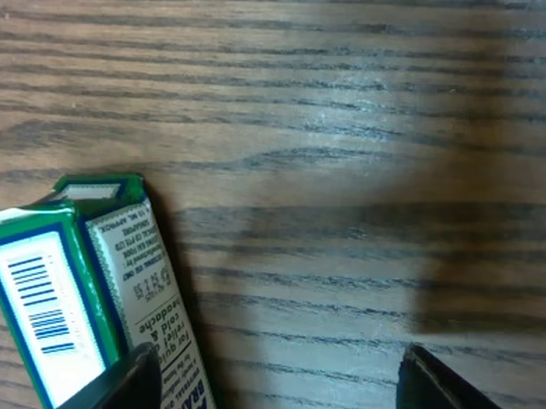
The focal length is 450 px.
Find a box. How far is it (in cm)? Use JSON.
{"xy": [71, 249], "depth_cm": 9.3}
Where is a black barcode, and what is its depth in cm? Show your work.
Location: (31, 277)
Edge pixels: (25, 259), (58, 352)
Span in pixels = √((58 - 25)² + (352 - 259)²) = 99 px
Actual span ≈ 2.2 cm
Distance from the camera = focal length × actual span / span in pixels = 450 × 2.2 / 99 = 10.0 cm
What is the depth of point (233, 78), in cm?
10.2
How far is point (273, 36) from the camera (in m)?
0.10
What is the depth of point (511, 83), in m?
0.09
